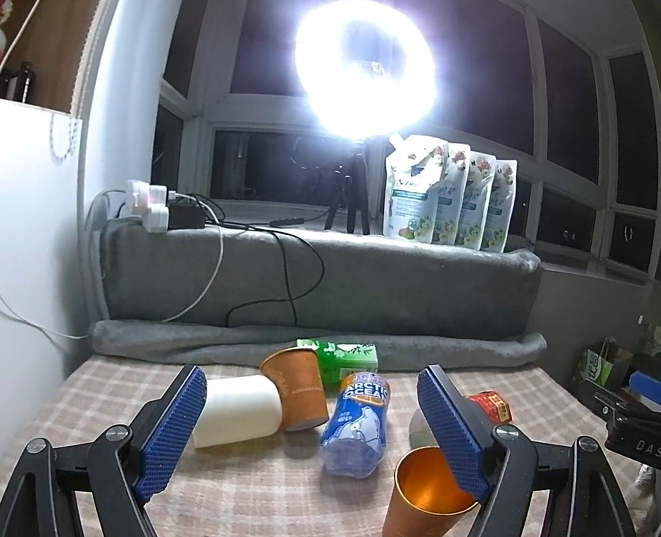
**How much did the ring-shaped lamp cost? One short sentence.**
I can't tell its price from the photo.

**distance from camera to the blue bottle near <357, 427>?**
26.7 centimeters

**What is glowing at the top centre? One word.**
Light

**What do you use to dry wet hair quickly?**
A hair dryer

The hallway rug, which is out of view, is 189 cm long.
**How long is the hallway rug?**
189 cm

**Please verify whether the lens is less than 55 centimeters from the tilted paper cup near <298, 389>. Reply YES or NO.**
YES

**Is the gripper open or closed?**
It's open.

